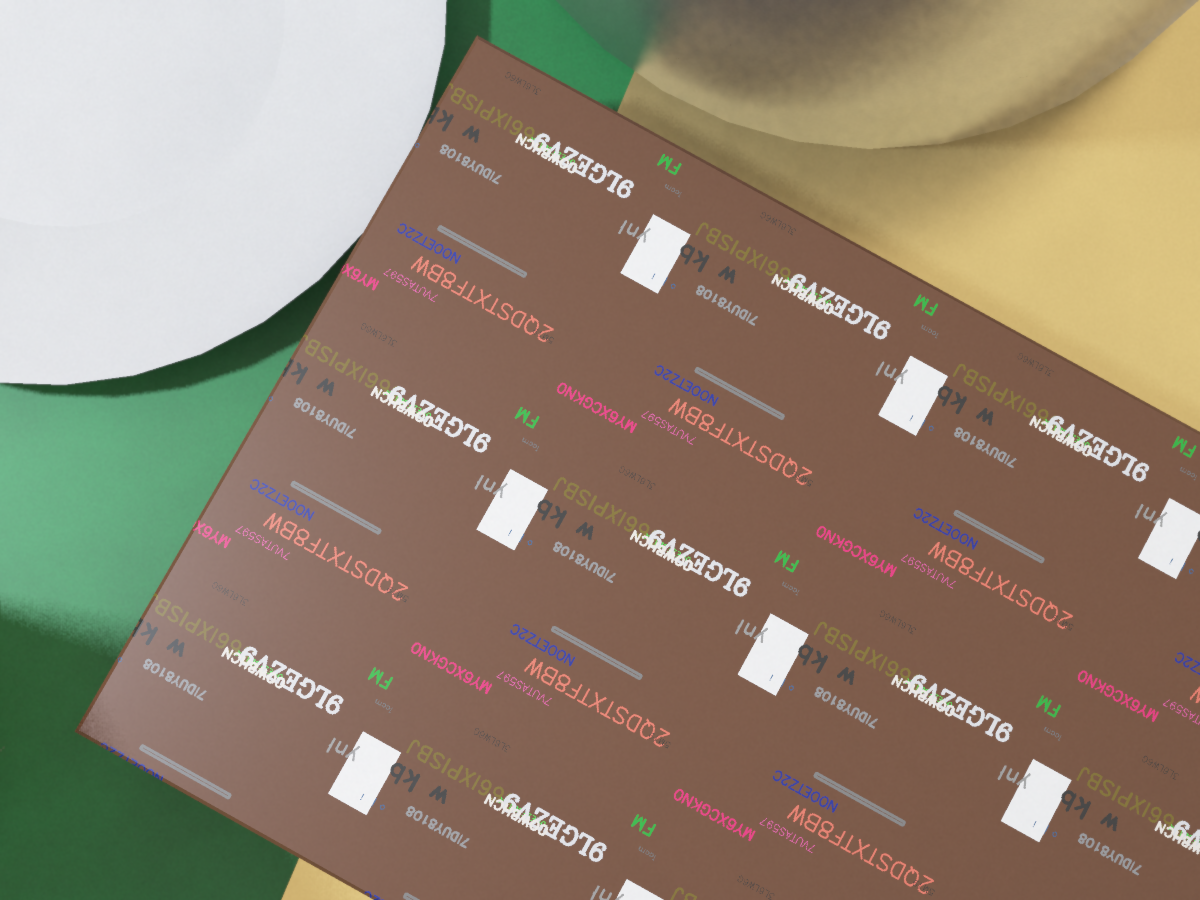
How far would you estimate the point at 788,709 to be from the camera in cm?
37.9

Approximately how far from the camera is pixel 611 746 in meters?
0.38

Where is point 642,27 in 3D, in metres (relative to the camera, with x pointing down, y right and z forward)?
(-0.091, 0.009, 0.416)

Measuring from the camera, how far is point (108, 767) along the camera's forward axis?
43.5cm

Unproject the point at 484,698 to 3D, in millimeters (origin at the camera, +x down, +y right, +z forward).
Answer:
(49, -23, 377)

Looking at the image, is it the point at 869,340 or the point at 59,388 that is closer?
the point at 869,340

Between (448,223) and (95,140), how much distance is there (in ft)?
0.35

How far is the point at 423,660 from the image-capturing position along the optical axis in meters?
0.38

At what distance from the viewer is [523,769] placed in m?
0.38

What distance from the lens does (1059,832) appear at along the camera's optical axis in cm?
37.8

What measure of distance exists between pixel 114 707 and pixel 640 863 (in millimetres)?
107

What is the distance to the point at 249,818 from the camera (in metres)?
0.37

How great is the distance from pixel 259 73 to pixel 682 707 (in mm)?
181

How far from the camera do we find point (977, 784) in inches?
14.89

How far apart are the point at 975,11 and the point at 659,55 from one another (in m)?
0.10

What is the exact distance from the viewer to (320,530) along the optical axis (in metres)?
0.38

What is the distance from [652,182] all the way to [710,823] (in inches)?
5.03

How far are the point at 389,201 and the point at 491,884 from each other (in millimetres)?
136

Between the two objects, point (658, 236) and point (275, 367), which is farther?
point (275, 367)

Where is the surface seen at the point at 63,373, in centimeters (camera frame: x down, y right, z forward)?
(-1.7, -11.8, 42.6)
